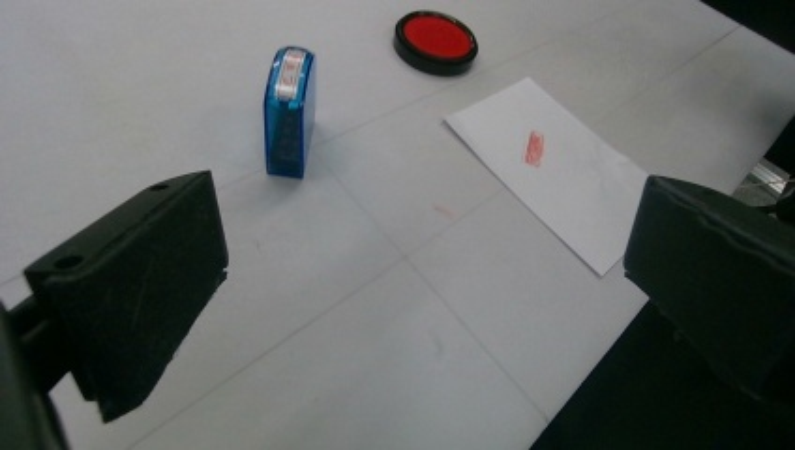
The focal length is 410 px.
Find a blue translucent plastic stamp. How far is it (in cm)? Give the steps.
Position in the image: (287, 104)
Edges: (288, 47), (288, 175)
Size in the image = 175 - 47 = 128 px
Real size ≈ 6.7 cm
Distance = focal length · real size / size in the image = 410 · 6.7 / 128 = 21.5 cm
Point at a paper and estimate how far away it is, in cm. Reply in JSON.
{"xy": [572, 179], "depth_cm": 28.6}
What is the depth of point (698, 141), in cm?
34.4
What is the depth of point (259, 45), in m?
0.29
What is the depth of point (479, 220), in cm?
24.9
